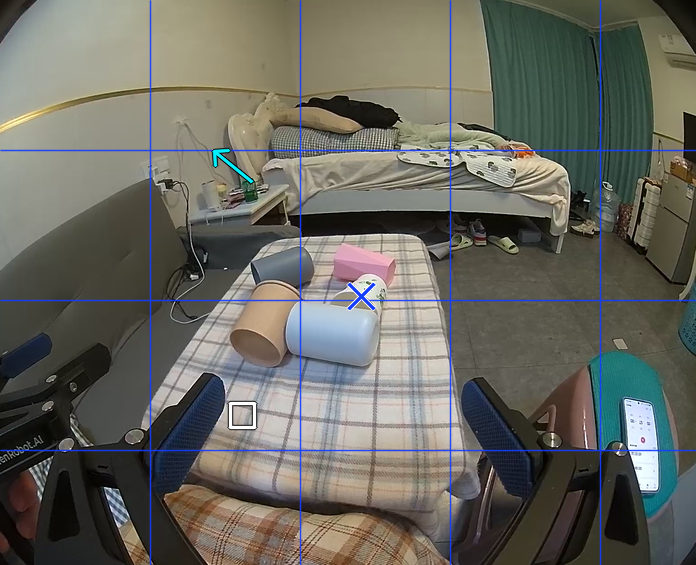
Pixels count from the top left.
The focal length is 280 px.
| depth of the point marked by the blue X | 14.4 inches |
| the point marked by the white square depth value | 11.5 inches |
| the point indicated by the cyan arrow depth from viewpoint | 56.1 inches |
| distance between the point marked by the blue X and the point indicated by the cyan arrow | 61.0 inches |
